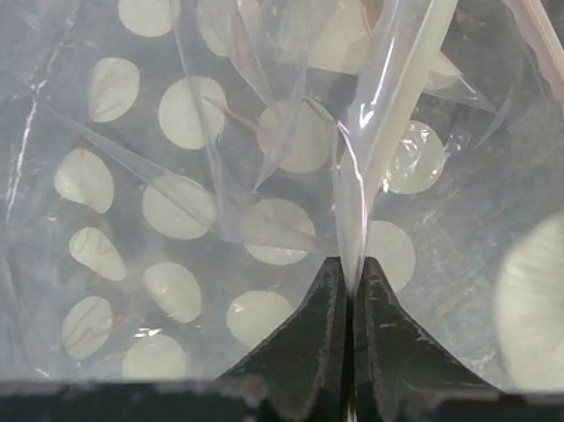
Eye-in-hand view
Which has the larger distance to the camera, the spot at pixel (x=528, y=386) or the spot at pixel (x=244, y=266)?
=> The spot at pixel (x=244, y=266) is the more distant one.
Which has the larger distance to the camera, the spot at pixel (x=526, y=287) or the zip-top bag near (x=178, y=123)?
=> The zip-top bag near (x=178, y=123) is the more distant one.
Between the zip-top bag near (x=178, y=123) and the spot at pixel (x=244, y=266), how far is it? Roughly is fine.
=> About 8 centimeters, straight-line.
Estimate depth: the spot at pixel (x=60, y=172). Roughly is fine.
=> The spot at pixel (x=60, y=172) sits about 30 centimeters away.
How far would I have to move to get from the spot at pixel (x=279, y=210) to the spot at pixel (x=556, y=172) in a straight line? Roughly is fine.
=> My estimate is 15 centimeters.
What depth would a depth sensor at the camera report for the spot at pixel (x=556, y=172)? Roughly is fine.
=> That's 32 centimeters.
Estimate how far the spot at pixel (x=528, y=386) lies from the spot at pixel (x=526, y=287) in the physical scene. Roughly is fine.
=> Close to 2 centimeters.
